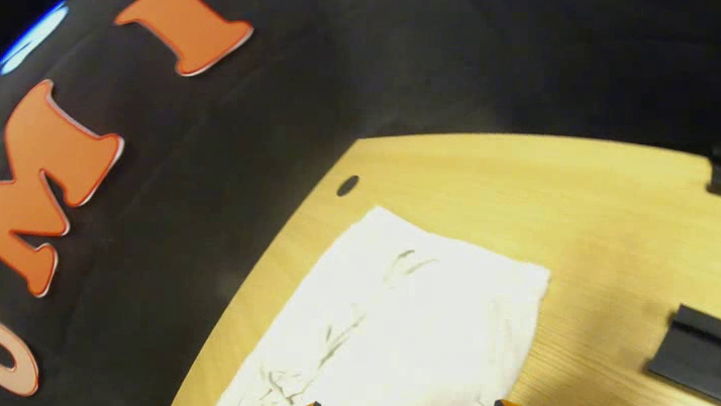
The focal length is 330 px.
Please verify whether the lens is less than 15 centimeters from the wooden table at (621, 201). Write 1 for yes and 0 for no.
0
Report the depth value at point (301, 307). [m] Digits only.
0.423
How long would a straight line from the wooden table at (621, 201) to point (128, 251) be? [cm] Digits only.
75.8
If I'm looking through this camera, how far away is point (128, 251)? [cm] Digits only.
51.6
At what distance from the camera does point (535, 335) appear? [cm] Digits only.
19.6
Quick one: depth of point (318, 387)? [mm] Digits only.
279
